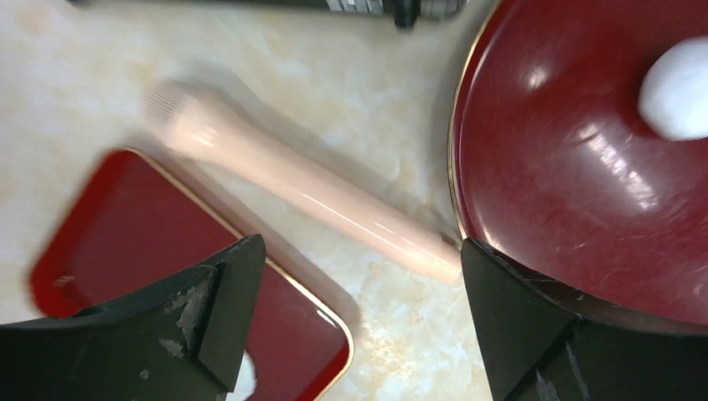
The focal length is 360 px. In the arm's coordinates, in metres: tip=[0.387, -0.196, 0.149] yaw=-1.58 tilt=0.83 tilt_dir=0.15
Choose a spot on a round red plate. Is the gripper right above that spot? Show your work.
Round red plate: at (581, 192)
Going straight down, the gripper lands at: (381, 224)
Gap right in the picture ≈ 0.131 m
Gap up in the picture ≈ 0.021 m
Picture right, in the arm's axes = (cos(yaw), sin(yaw)) = (cos(-1.58), sin(-1.58)) = (-0.009, -1.000)
Picture up, in the arm's axes = (-sin(yaw), cos(yaw)) = (1.000, -0.009)
Move = gap right × picture right + gap up × picture up = 0.131 × (-0.009, -1.000) + 0.021 × (1.000, -0.009) = (0.020, -0.131) m
Goal = tip + move = (0.387, -0.196) + (0.020, -0.131) = (0.407, -0.327) m
Length of the move = √(0.020² + (-0.131)²) = 0.133 m
Lined up (within 0.02 m)? 0.133 ≥ 0.02, so no
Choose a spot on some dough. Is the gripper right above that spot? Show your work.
Dough: at (675, 87)
Going straight down, the gripper lands at: (381, 224)
Gap right in the picture ≈ 0.163 m
Gap up in the picture ≈ 0.082 m
Picture right, in the arm's axes = (cos(yaw), sin(yaw)) = (cos(-1.58), sin(-1.58)) = (-0.009, -1.000)
Picture up, in the arm's axes = (-sin(yaw), cos(yaw)) = (1.000, -0.009)
Move = gap right × picture right + gap up × picture up = 0.163 × (-0.009, -1.000) + 0.082 × (1.000, -0.009) = (0.081, -0.164) m
Goal = tip + move = (0.387, -0.196) + (0.081, -0.164) = (0.468, -0.360) m
Length of the move = √(0.081² + (-0.164)²) = 0.183 m
Lined up (within 0.02 m)? 0.183 ≥ 0.02, so no
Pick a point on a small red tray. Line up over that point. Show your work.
Small red tray: at (141, 230)
Going straight down, the gripper lands at: (381, 224)
Gap right in the picture ≈ -0.196 m
Gap up in the picture ≈ -0.012 m
Picture right, in the arm's axes = (cos(yaw), sin(yaw)) = (cos(-1.58), sin(-1.58)) = (-0.009, -1.000)
Picture up, in the arm's axes = (-sin(yaw), cos(yaw)) = (1.000, -0.009)
Move = gap right × picture right + gap up × picture up = -0.196 × (-0.009, -1.000) + (-0.012) × (1.000, -0.009) = (-0.010, 0.196) m
Goal = tip + move = (0.387, -0.196) + (-0.010, 0.196) = (0.377, 0.000) m
Length of the move = √((-0.010)² + 0.196²) = 0.196 m
Lined up to begin with (within 0.02 m)? 0.196 ≥ 0.02, so no
